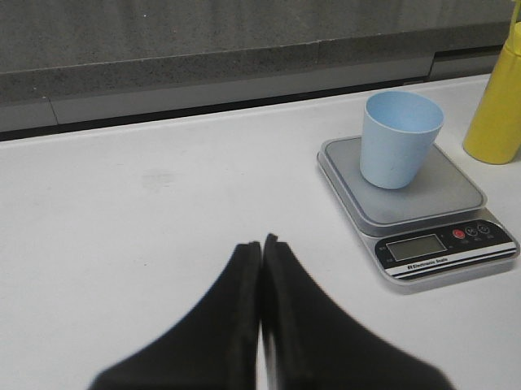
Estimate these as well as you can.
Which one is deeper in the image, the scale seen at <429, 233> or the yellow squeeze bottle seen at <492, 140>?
Probably the yellow squeeze bottle.
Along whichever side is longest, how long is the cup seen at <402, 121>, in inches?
4.0 inches or so.
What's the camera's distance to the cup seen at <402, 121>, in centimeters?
I'd estimate 42.8 centimeters.
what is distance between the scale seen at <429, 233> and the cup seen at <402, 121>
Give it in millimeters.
I get 120 millimeters.
